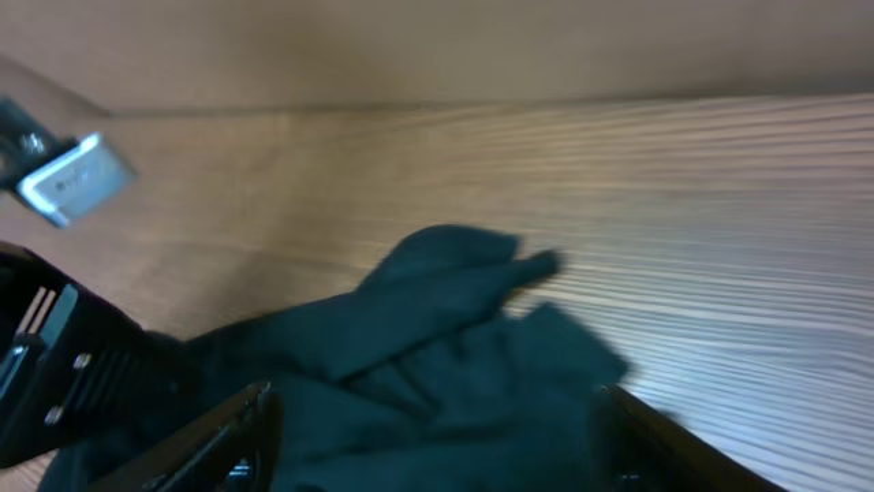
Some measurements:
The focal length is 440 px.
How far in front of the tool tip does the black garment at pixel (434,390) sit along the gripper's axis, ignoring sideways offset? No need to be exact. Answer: ~14cm
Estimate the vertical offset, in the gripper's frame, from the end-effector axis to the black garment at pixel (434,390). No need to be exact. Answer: 13cm down
